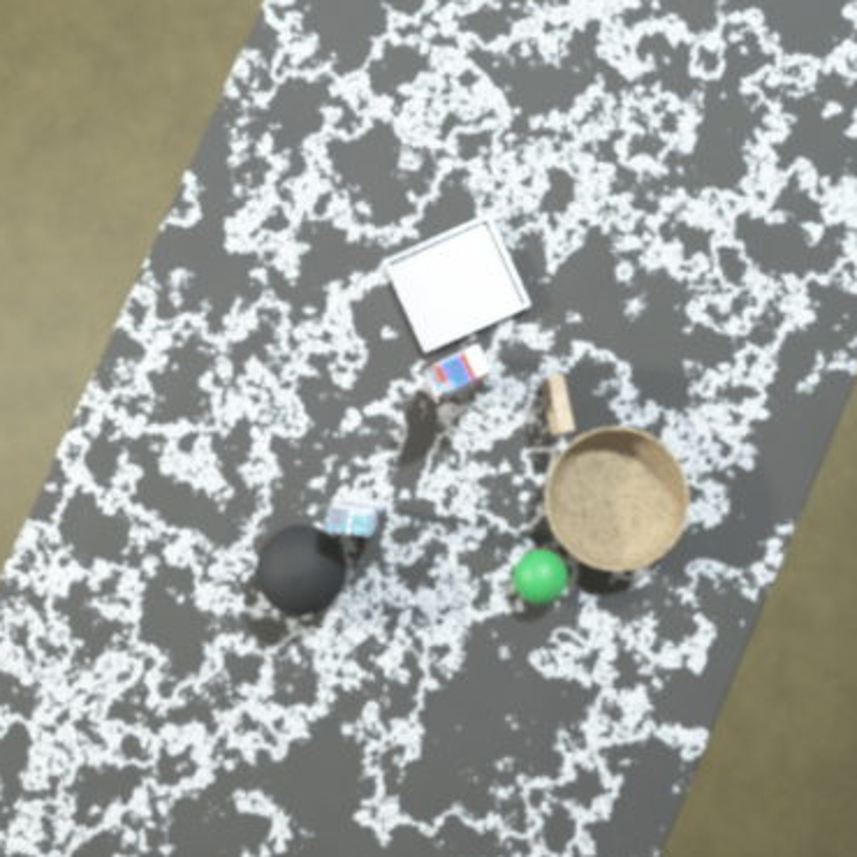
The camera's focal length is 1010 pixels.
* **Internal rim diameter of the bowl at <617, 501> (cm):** 10.1 centimeters
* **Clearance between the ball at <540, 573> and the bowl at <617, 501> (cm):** 1.0 centimeters
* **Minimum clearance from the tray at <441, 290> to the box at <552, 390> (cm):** 5.7 centimeters
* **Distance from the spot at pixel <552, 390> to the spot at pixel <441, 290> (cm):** 12.5 centimeters
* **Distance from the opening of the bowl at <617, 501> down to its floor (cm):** 2.8 centimeters
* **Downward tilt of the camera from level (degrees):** 88°
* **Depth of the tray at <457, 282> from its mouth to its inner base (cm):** 0.9 centimeters
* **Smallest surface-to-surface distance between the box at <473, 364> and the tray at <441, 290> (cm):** 1.8 centimeters
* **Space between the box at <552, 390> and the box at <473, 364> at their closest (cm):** 4.3 centimeters
